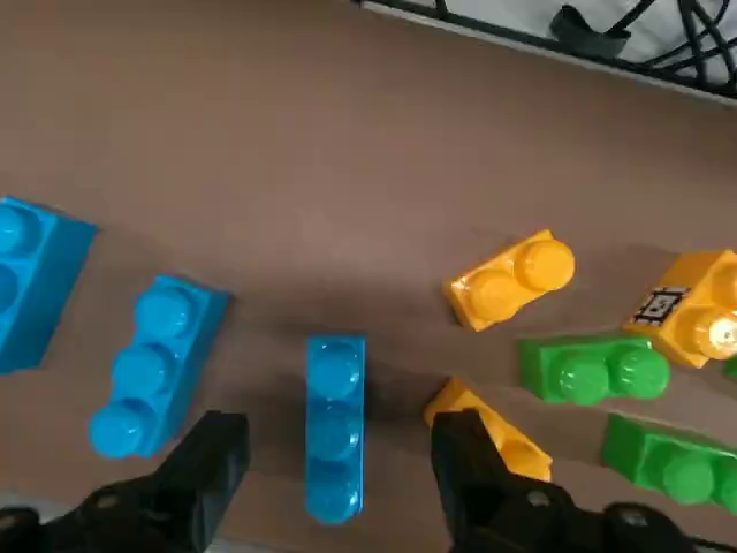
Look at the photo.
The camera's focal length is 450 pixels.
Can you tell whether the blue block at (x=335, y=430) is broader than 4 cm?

no

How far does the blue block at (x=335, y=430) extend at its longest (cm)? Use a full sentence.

The overall length of the blue block at (x=335, y=430) works out to 9.1 cm.

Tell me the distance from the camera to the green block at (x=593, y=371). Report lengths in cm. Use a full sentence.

The green block at (x=593, y=371) has a depth from the camera of 22.5 cm.

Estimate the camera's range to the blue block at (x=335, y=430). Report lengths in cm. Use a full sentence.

The blue block at (x=335, y=430) lies at roughly 21.6 cm from the camera.

